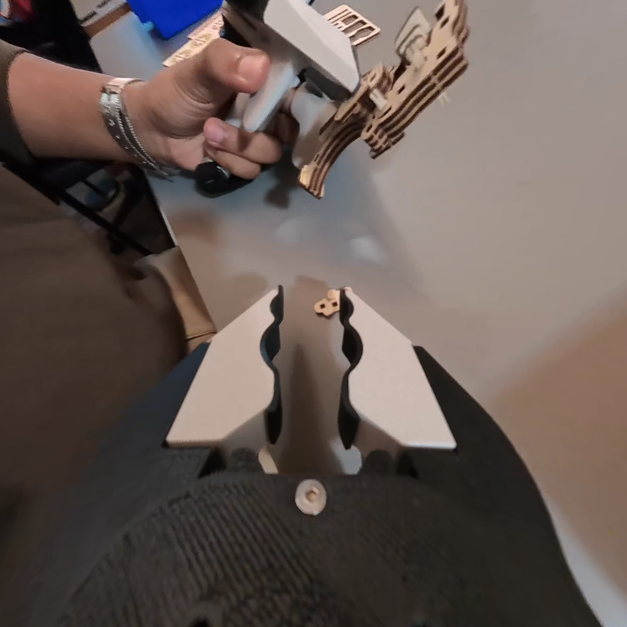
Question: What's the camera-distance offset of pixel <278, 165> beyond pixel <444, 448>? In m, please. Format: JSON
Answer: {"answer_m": 0.175}

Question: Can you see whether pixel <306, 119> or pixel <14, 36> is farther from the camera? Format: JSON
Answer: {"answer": "pixel <14, 36>"}

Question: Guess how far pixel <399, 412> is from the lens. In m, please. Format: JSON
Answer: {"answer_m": 0.070}

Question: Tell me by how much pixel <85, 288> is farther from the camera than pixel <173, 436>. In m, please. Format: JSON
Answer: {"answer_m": 0.141}

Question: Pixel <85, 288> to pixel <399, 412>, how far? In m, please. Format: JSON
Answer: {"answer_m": 0.244}

